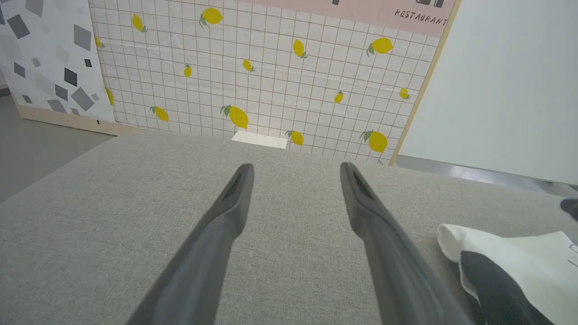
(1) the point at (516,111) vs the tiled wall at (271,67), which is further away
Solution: The point at (516,111).
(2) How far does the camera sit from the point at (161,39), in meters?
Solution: 0.824 m.
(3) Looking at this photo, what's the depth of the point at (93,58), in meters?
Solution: 0.874 m.
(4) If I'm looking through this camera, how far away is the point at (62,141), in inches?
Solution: 38.8 in.
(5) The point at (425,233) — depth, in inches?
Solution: 11.1 in.
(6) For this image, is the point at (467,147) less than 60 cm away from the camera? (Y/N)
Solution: N.
